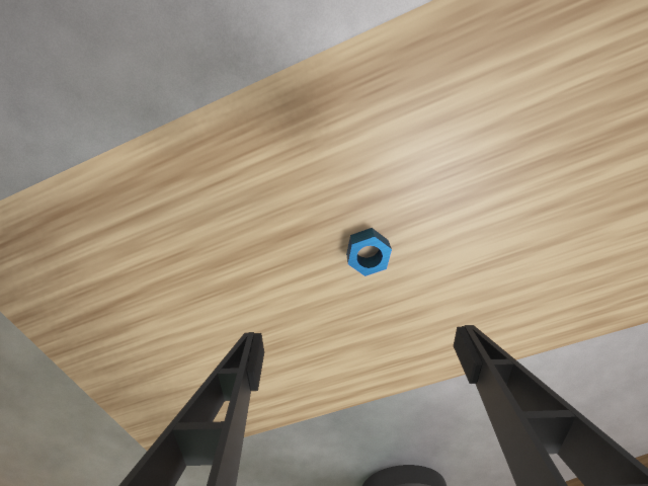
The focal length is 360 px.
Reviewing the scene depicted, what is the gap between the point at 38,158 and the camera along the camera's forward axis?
0.21 meters

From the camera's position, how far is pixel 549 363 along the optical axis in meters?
0.30

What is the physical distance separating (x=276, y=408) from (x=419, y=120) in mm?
260

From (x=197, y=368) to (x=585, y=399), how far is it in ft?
1.10

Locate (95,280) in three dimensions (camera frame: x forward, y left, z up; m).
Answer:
(0.253, 0.159, -0.026)

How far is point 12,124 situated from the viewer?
0.20m

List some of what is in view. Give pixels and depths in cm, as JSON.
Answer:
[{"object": "nut", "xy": [372, 261], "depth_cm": 24.2}]

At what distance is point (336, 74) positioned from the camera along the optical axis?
7.65 inches

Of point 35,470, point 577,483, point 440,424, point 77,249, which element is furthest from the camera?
point 577,483

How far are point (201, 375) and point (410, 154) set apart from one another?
0.773 ft

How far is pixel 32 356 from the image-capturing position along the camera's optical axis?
11.27 inches

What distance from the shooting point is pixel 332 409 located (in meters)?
0.32

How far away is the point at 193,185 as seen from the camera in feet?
0.73

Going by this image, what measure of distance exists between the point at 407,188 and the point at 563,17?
0.374 feet

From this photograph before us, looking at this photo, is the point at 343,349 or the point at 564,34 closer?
the point at 564,34

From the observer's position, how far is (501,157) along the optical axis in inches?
8.54

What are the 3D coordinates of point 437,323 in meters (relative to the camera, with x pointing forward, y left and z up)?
(0.276, -0.087, -0.061)

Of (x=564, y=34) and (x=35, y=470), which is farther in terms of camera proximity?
(x=35, y=470)
